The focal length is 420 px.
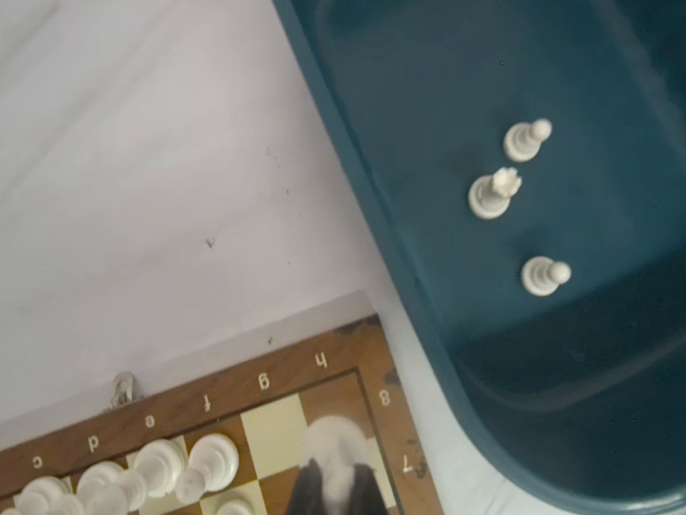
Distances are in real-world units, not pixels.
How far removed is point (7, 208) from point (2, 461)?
0.362ft

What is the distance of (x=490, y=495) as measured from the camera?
0.604ft

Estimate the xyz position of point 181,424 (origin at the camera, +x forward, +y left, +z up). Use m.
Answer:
(0.178, 0.068, -0.065)

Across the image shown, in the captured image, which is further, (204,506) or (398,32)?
(398,32)

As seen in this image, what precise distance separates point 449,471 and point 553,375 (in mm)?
59

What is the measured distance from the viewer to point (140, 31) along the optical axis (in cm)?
21.6

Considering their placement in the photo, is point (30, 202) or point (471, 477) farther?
point (30, 202)

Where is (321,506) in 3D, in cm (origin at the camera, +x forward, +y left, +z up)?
(8.2, 0.4, -4.5)

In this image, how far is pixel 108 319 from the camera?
0.655 feet

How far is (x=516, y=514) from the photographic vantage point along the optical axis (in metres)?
0.18

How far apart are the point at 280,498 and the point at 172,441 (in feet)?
0.17

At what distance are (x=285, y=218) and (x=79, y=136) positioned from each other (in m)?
0.11

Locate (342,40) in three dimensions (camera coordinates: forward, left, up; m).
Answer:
(0.205, 0.001, 0.099)

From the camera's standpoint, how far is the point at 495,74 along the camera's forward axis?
0.20 m

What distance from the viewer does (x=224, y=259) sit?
0.658ft

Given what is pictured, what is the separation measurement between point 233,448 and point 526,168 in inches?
6.75

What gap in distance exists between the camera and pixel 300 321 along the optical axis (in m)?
0.20

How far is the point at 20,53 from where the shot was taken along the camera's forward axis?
21.7cm

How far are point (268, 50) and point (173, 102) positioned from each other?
0.176 feet

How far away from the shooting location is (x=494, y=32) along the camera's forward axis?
0.20 m

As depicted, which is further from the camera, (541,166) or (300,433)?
(541,166)
